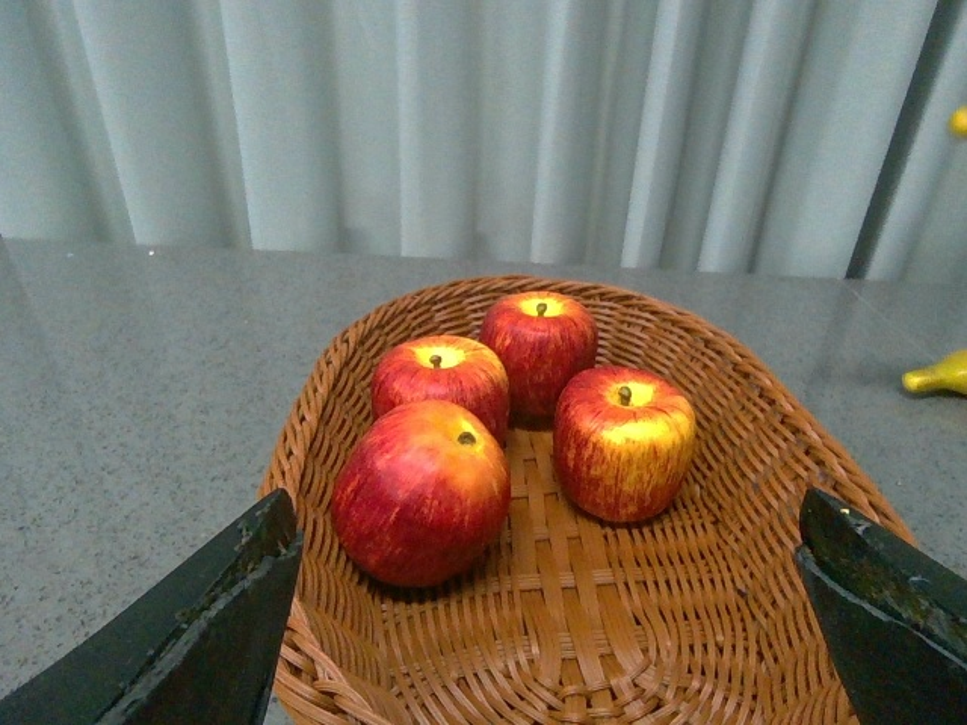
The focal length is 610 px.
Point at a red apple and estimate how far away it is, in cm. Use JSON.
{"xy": [451, 369], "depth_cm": 29.5}
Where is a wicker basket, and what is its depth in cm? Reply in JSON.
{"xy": [673, 618], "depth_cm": 25.0}
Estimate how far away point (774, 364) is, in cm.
47.2
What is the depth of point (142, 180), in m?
0.633
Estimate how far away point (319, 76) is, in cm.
60.1
